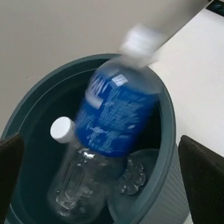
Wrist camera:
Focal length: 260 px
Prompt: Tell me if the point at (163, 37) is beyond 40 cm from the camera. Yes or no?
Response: yes

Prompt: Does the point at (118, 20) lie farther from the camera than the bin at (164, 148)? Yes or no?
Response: yes

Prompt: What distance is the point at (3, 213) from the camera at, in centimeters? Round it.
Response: 13 cm

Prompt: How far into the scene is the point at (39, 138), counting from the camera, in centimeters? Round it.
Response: 37 cm

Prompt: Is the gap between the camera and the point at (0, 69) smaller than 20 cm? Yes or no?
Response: no

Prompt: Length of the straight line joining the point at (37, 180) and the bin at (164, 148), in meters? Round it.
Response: 0.20 m

